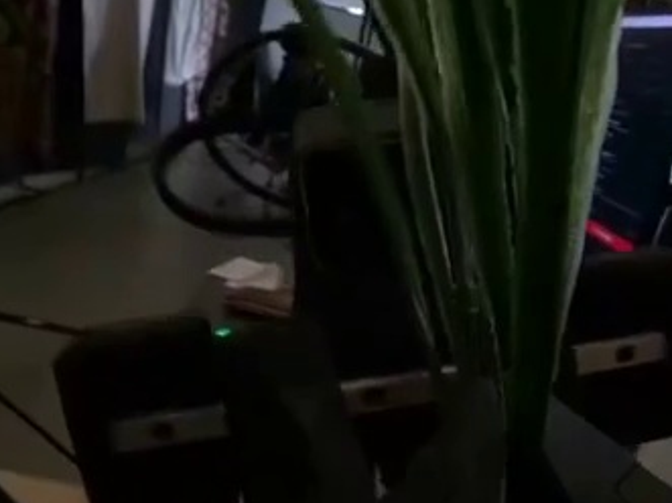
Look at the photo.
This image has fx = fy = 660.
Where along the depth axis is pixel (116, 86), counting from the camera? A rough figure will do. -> 4.35m
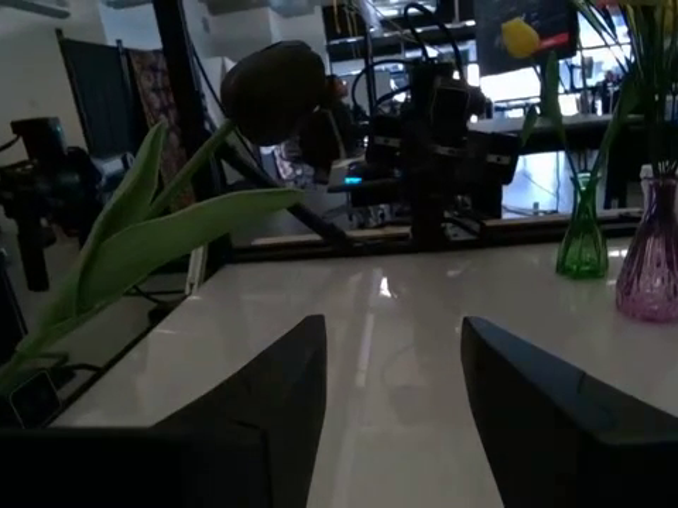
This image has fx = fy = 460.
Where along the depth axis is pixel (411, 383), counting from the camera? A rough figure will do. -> 0.41m
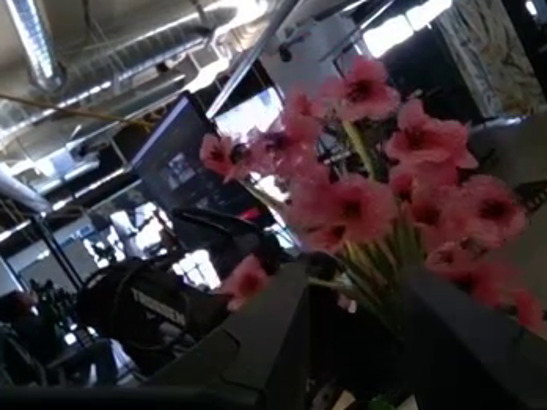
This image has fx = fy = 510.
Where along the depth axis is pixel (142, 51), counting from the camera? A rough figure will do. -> 4.85m
